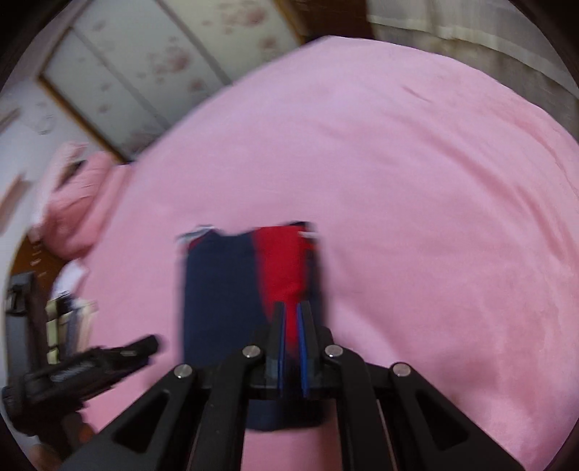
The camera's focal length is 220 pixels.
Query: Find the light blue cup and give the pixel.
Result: Not in view
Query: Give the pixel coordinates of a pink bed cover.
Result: (x=416, y=181)
